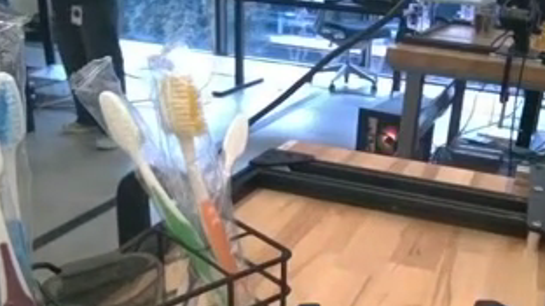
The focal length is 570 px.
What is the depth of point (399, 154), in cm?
196.5
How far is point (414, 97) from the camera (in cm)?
187.0
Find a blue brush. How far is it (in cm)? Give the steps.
Location: (7, 107)
Edges: (3, 72), (16, 253)
Size in pixels = √((16 - 3)² + (253 - 72)²) = 181 px
Real size ≈ 7.6 cm
Distance from the camera = focal length × real size / size in pixels = 570 × 7.6 / 181 = 23.9 cm
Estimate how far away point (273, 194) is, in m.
0.640
